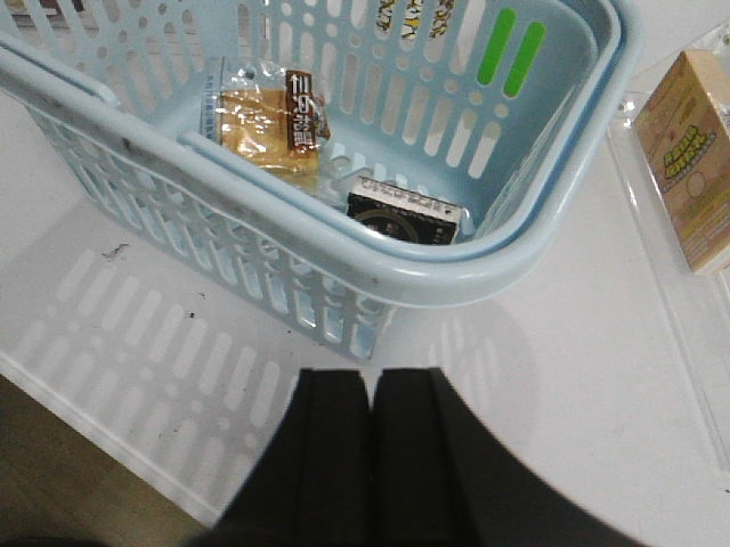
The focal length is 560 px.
(1) please estimate depth for the surface at (x=329, y=356)
Solution: about 0.371 m
(2) Would you say the surface at (x=396, y=198) lies more than 0.25 m from where the camera is?
Solution: yes
(3) I want to know how far the surface at (x=267, y=403) is from the camera.
Solution: about 0.351 m
(4) How much distance separates the camera from the surface at (x=565, y=152)?
Solution: about 0.231 m
(5) Calculate the distance from the surface at (x=267, y=403) to the surface at (x=108, y=407).
Solution: about 0.094 m
(6) Tell me the distance from the viewpoint to the surface at (x=108, y=407).
Solution: about 0.342 m
(7) What's the camera depth reading for the surface at (x=587, y=505)?
Solution: about 0.339 m
